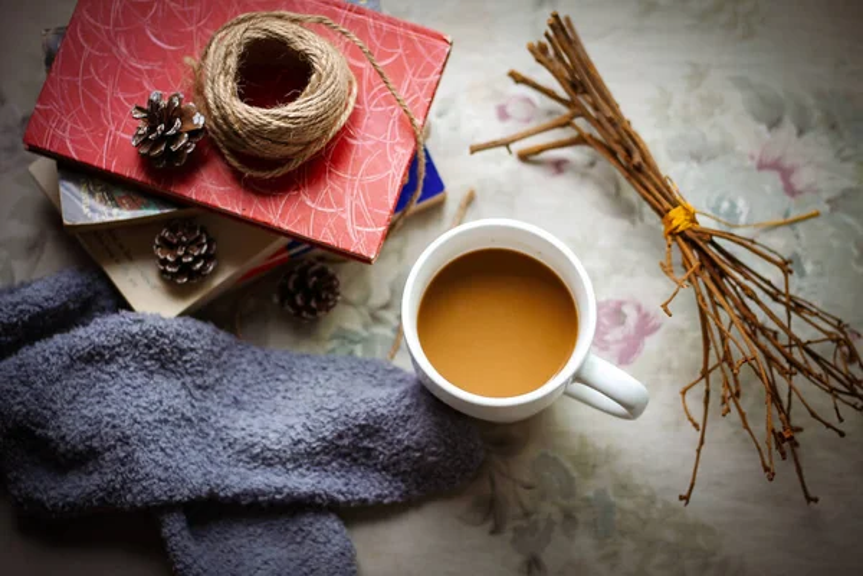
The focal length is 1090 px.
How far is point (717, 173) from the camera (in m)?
0.569
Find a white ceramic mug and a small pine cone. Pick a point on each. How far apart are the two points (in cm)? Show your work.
White ceramic mug: pixel (577, 369), depth ≈ 47.5 cm
Small pine cone: pixel (167, 128), depth ≈ 49.7 cm
Difference across the image ≈ 21.4 cm
Depth difference = 49.7 − 47.5 = 2.2 cm
Distance = √(difference across the image² + depth difference²) = √(21.4² + 2.2²) = 21.5 cm
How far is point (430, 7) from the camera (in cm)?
58.2
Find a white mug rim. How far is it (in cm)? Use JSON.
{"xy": [581, 307], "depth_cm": 49.3}
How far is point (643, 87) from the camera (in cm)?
57.4
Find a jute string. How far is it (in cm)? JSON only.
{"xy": [288, 118], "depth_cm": 48.0}
